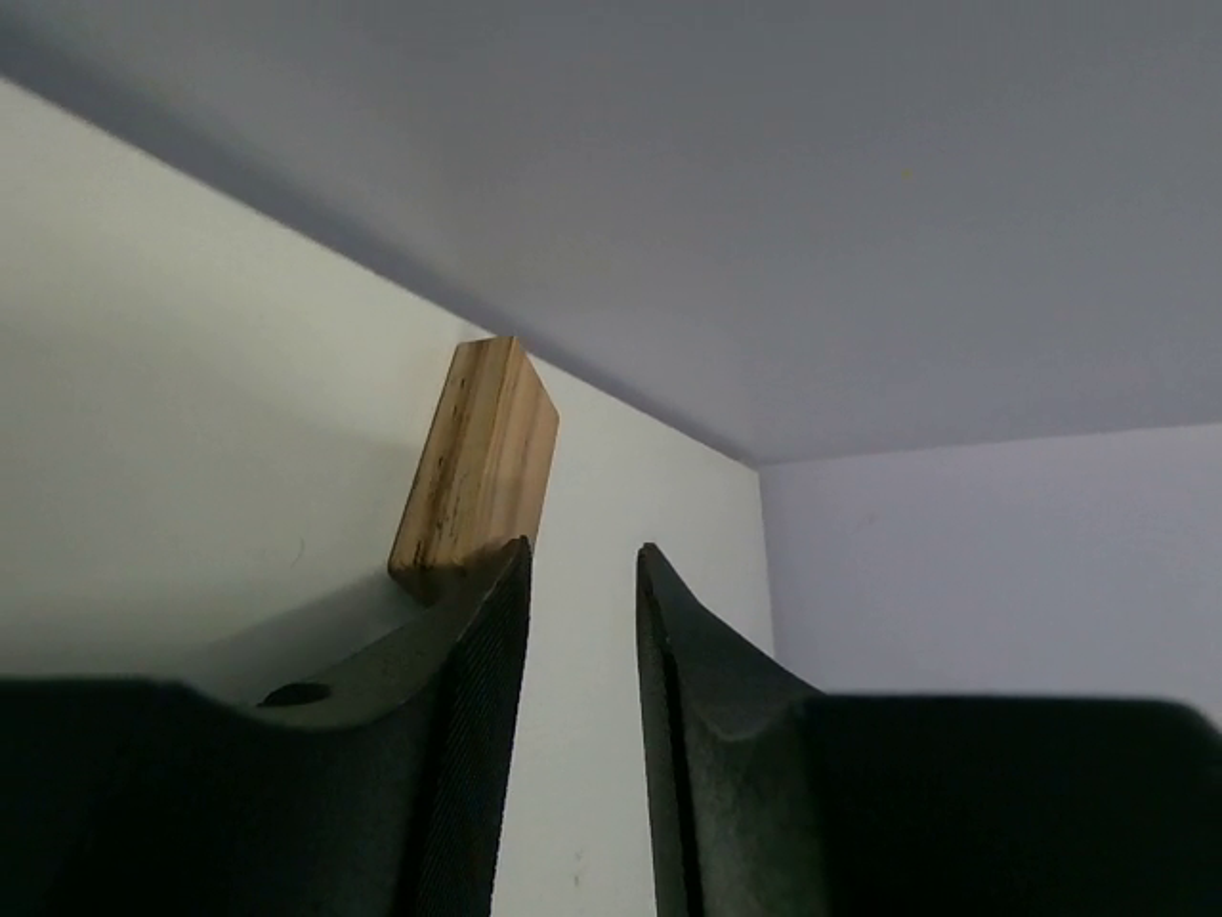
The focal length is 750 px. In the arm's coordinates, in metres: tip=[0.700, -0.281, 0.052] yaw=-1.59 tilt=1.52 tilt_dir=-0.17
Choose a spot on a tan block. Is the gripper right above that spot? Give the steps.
Tan block: at (478, 461)
Where the gripper would land: (443, 568)
Error right in the picture ≈ -0.016 m (measured in the arm's xy plane; from this camera angle, the point appears right of the landing spot)
Error up in the picture ≈ 0.016 m
Picture right, in the arm's axes = (cos(yaw), sin(yaw)) = (cos(-1.59), sin(-1.59)) = (-0.019, -1.000)
Picture up, in the arm's axes = (-sin(yaw), cos(yaw)) = (1.000, -0.019)
Move = error right × picture right + error up × picture up = -0.016 × (-0.019, -1.000) + 0.016 × (1.000, -0.019) = (0.016, 0.016) m
Goal = tip + move = (0.700, -0.281) + (0.016, 0.016) = (0.716, -0.265) m
Distance to move = √(0.016² + 0.016²) = 0.023 m
Lined up (within 0.02 m)? 0.023 ≥ 0.02, so no
